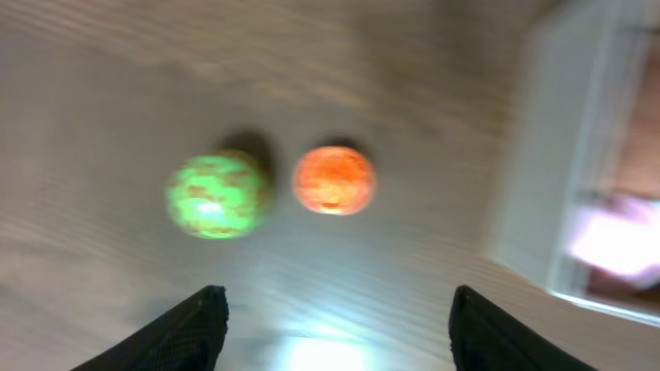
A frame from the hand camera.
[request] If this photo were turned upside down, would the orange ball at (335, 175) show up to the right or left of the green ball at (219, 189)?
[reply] left
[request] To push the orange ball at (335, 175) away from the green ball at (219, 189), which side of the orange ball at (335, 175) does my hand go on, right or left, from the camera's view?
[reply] left
